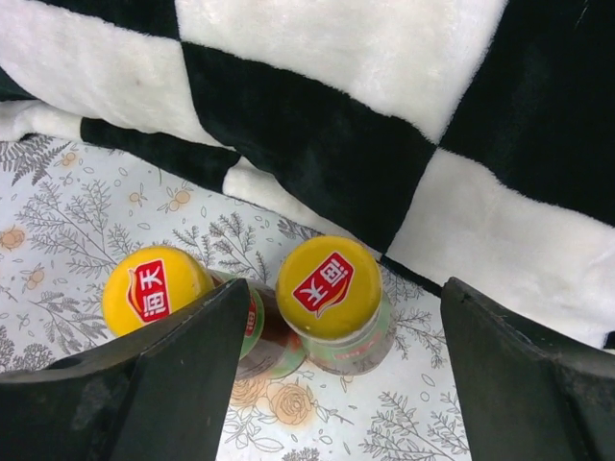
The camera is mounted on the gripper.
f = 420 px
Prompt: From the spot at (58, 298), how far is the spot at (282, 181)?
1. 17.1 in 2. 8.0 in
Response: 2

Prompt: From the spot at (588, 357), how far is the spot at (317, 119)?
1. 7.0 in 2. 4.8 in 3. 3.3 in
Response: 1

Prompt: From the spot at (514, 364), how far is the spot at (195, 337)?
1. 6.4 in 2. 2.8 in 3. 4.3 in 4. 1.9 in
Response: 2

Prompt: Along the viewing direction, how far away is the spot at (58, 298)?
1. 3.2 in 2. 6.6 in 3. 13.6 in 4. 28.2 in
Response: 3

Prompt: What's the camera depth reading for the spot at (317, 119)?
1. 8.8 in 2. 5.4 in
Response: 1

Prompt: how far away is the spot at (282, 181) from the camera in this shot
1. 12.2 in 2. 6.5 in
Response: 1

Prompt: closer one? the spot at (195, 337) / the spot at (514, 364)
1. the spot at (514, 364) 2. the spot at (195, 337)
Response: 1

